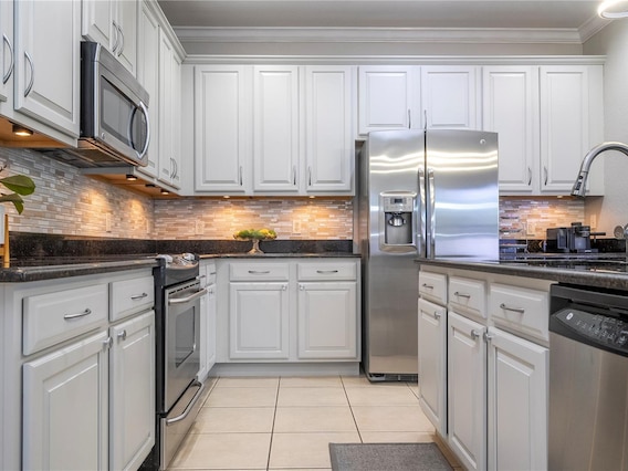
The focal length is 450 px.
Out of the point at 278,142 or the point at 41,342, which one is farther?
the point at 278,142

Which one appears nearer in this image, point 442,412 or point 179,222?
point 442,412

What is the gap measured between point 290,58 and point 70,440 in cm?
323

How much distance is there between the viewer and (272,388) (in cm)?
317

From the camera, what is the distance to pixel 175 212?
402 cm

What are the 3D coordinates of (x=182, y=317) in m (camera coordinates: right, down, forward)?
(-0.66, 0.41, 2.26)

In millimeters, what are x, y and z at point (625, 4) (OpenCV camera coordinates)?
(2400, -1780, 3575)

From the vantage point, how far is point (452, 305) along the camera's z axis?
1.93 metres

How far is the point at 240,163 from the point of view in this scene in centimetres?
373

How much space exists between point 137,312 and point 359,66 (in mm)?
2819

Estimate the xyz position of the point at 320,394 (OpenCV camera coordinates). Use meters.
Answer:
(0.04, 1.06, 3.05)

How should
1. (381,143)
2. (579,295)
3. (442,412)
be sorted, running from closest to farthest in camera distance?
(579,295), (442,412), (381,143)

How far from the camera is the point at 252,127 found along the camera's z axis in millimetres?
3727

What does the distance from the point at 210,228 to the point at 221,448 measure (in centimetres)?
219

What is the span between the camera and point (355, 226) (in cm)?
406

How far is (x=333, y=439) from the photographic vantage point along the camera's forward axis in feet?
7.58

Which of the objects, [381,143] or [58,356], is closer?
[58,356]

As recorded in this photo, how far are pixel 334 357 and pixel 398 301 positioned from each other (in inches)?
25.8

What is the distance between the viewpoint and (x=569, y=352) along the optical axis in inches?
44.0

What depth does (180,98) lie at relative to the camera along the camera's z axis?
366cm

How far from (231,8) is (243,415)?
3.04 metres

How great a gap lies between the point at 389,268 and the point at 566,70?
91.2 inches

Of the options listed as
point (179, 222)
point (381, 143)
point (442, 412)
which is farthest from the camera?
point (179, 222)
